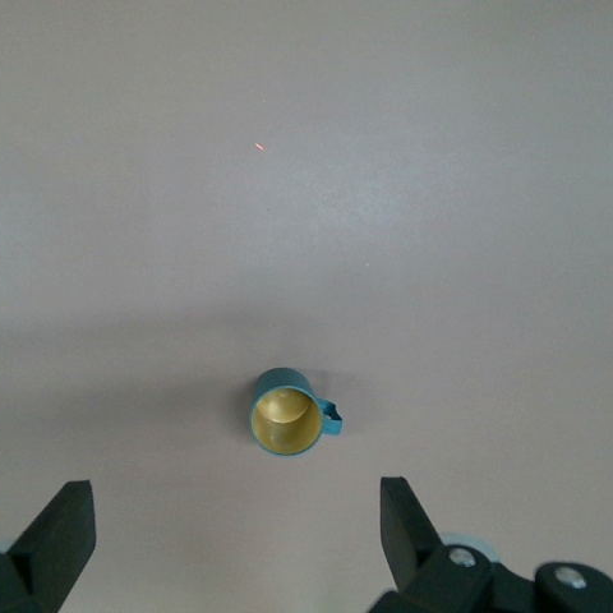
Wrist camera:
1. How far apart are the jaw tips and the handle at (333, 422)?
Right now, the handle at (333, 422) is 41.1 centimeters from the gripper tips.
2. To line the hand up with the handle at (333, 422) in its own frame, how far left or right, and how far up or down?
The alignment correction needed for the handle at (333, 422) in the end effector's frame is 8.7 centimeters to the right and 11.4 centimeters down.
